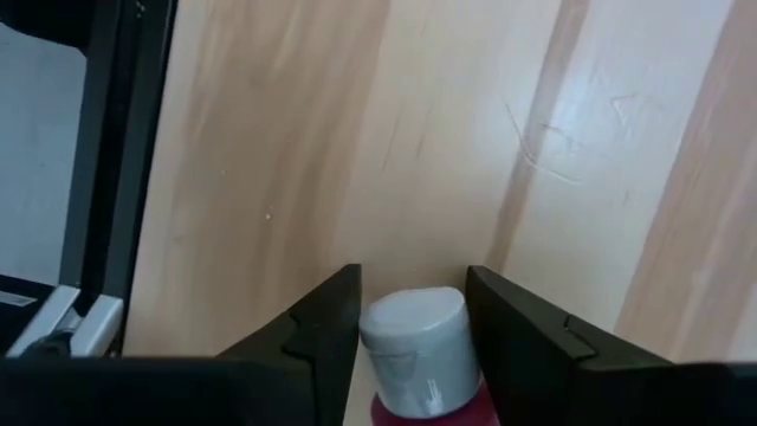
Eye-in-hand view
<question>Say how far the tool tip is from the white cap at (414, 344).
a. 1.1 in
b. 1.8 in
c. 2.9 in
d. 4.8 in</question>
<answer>a</answer>
